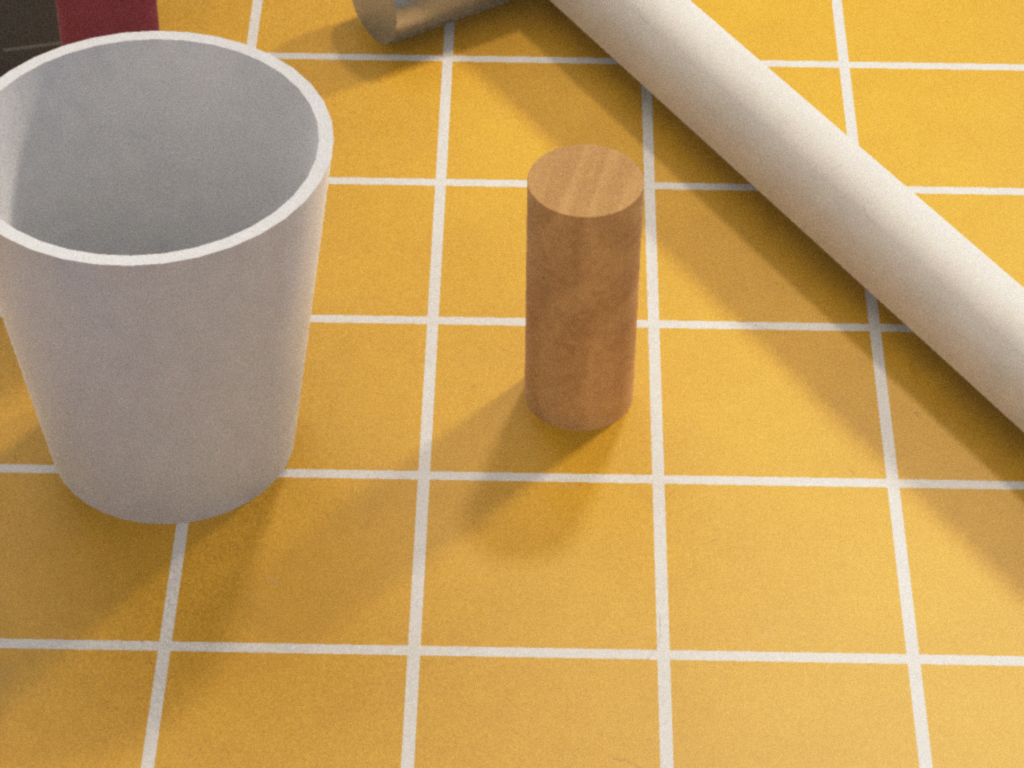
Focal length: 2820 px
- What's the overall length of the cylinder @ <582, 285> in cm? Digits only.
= 6.8
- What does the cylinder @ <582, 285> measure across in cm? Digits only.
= 2.5
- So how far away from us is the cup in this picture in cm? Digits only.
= 57.5
